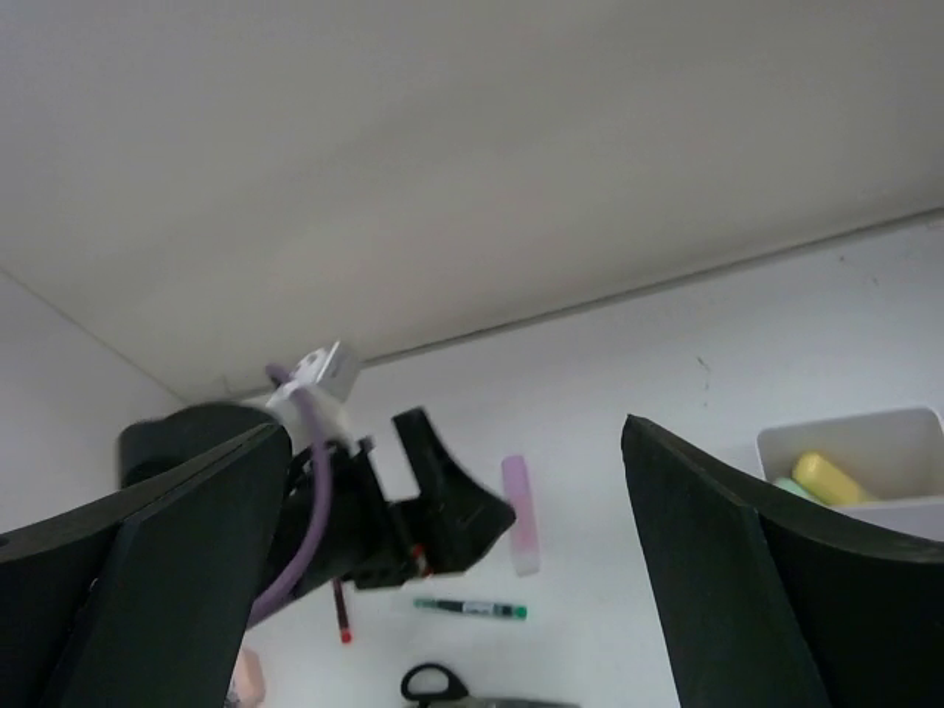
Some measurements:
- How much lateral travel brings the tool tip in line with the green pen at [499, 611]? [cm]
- Around 2.7 cm right.
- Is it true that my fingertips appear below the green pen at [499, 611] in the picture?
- No.
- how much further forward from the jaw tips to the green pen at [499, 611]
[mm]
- Looks like 73 mm.
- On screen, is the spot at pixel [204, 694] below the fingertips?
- Yes.
